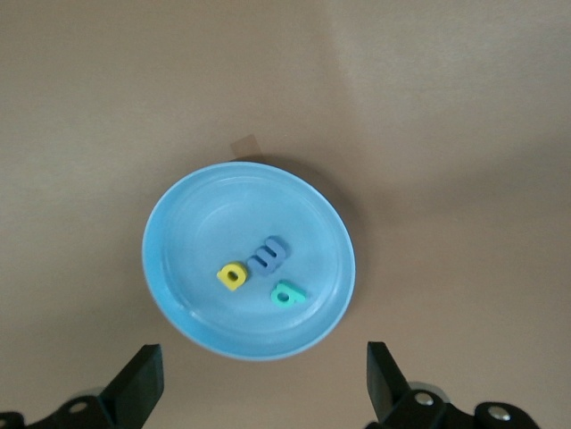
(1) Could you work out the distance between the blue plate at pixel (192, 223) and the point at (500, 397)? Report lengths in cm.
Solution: 36.2
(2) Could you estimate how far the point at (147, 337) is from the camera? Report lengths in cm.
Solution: 38.4
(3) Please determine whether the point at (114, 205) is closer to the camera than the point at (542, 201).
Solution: no
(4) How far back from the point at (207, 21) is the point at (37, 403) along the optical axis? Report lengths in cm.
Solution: 15.6
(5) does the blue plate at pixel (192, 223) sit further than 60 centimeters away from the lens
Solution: no
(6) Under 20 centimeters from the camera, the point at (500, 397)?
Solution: no
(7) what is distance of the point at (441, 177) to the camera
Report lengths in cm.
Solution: 29.6
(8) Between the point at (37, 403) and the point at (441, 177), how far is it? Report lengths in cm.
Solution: 54.2
